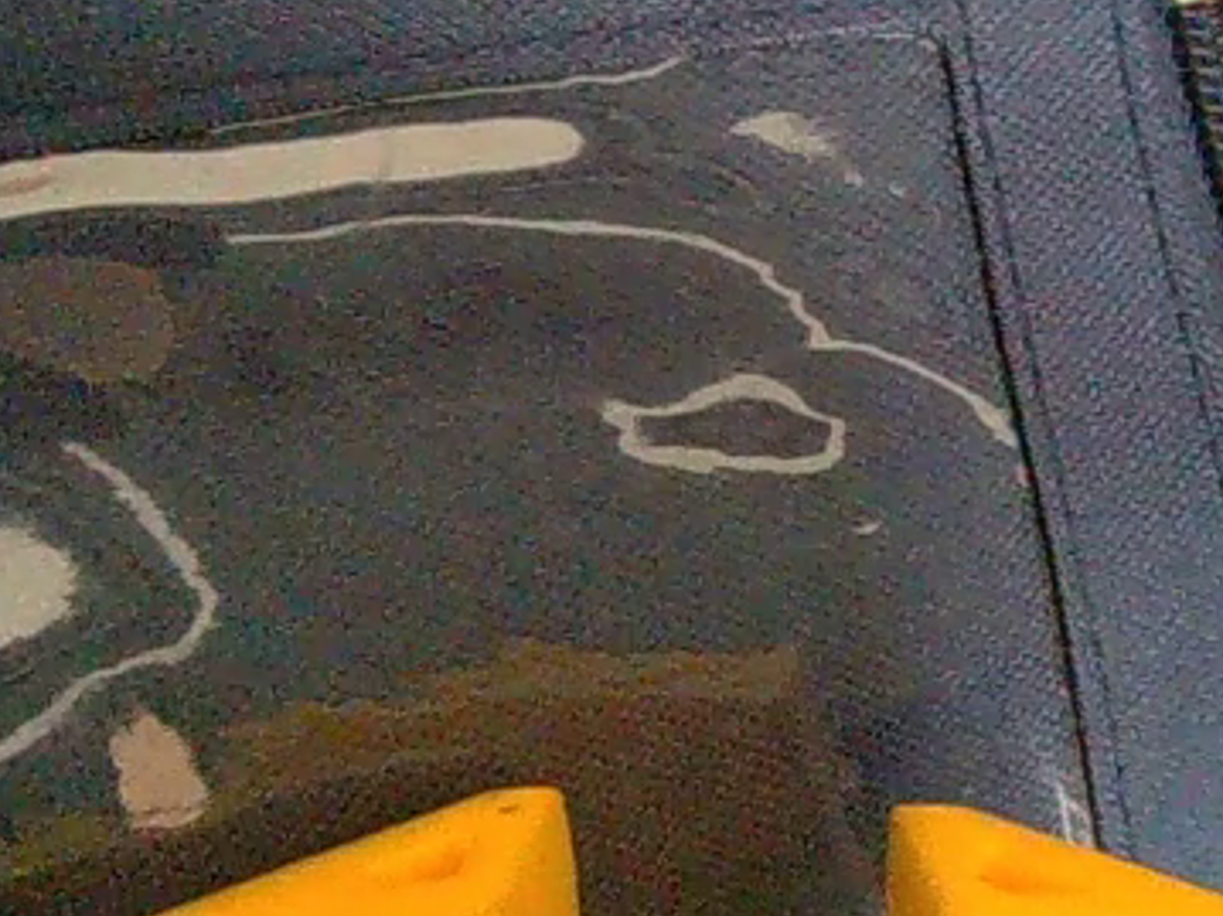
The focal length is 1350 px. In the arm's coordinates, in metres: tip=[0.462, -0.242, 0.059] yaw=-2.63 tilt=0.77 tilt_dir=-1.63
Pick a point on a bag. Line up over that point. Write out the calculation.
Bag: at (373, 253)
Spot straight below the gripper: (634, 838)
Error right in the image ≈ -0.023 m
Error up in the image ≈ 0.044 m
Image right, in the arm's axes = (cos(yaw), sin(yaw)) = (cos(-2.63), sin(-2.63)) = (-0.872, -0.490)
Image up, in the arm's axes = (-sin(yaw), cos(yaw)) = (0.490, -0.872)
Move = error right × image right + error up × image up = -0.023 × (-0.872, -0.490) + 0.044 × (0.490, -0.872) = (0.042, -0.027) m
New position = tip + move = (0.462, -0.242) + (0.042, -0.027) = (0.504, -0.269) m
Distance to move = √(0.042² + (-0.027)²) = 0.050 m
Lined up already (within 0.02 m)? 0.050 ≥ 0.02, so no
